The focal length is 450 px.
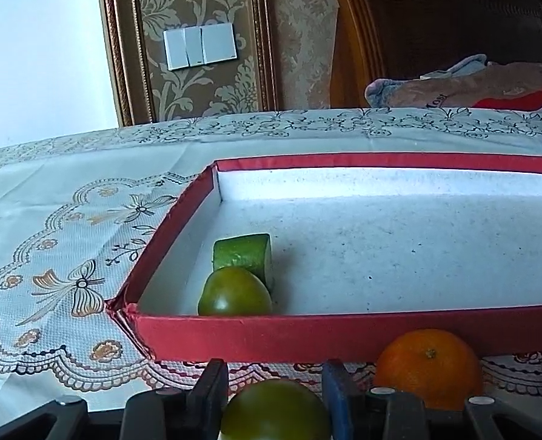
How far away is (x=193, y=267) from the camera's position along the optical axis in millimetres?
275

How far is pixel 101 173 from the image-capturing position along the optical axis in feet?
1.562

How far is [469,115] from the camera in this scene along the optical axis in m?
0.600

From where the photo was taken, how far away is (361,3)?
114.7 centimetres

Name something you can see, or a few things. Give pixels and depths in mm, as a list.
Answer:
- red tray [320,339]: 182 mm
- green tomato [274,428]: 116 mm

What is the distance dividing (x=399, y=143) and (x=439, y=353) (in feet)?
1.156

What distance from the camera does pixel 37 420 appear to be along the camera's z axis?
0.080 m

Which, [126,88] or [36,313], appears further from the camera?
[126,88]

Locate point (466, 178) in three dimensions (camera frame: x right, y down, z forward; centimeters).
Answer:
(15.5, -3.5, 33.7)

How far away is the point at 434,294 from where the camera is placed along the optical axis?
0.766ft

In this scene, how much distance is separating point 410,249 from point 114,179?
1.025 ft

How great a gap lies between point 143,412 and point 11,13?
0.935 m

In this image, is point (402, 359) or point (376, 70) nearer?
point (402, 359)

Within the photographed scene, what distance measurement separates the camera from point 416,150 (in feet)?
1.485

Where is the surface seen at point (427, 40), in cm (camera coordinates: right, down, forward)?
(51.1, -60.0, 135.7)

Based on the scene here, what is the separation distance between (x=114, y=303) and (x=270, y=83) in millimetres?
995

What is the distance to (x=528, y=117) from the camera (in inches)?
22.92

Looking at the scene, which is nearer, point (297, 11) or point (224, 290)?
point (224, 290)
